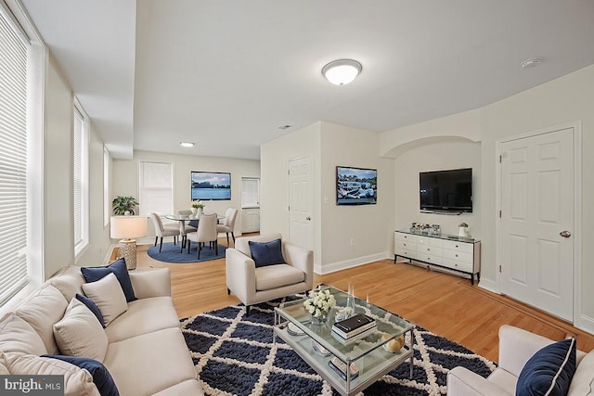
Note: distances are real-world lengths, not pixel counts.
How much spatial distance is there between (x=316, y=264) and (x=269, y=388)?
2.54m

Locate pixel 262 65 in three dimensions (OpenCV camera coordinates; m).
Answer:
(-0.33, -1.26, 2.35)

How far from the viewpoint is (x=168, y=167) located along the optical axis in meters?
6.93

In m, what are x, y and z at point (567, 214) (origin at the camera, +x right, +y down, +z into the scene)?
(2.83, 0.17, 2.60)

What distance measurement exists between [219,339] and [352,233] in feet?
9.40

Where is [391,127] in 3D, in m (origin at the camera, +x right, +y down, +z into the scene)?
(1.69, -1.26, 4.44)

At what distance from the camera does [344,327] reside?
1.69m

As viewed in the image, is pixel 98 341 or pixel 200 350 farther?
pixel 200 350

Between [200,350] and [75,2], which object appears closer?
[75,2]

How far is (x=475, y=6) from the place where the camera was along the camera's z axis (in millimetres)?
1635

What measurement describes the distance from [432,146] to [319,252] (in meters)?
2.81

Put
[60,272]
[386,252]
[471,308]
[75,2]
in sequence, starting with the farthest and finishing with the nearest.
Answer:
[386,252] > [471,308] > [60,272] > [75,2]

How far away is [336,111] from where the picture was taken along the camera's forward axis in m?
3.63

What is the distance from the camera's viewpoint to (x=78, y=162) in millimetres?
2930

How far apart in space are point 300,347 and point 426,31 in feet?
8.35

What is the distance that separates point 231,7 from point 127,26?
2.11 feet

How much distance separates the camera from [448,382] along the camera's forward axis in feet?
3.75

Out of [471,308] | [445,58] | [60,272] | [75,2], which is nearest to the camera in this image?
[75,2]

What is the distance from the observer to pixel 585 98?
242 cm

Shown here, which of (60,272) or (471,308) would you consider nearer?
(60,272)

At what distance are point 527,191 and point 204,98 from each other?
13.4ft

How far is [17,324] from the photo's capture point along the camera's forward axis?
1027 mm

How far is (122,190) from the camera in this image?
639cm
